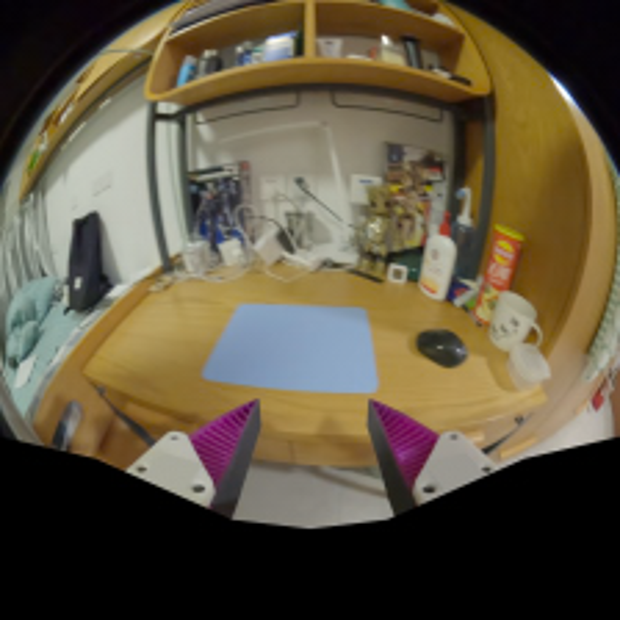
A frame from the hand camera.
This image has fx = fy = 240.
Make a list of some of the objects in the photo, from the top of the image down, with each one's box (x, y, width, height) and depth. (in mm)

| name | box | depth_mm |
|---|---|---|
| white lotion bottle | [418, 210, 39, 92] | 469 |
| red chips canister | [473, 224, 53, 100] | 350 |
| white power adapter | [255, 230, 30, 36] | 650 |
| white power adapter | [219, 238, 25, 28] | 668 |
| white power adapter | [282, 252, 42, 19] | 618 |
| blue mouse pad | [202, 304, 177, 89] | 395 |
| black computer mouse | [418, 329, 50, 39] | 339 |

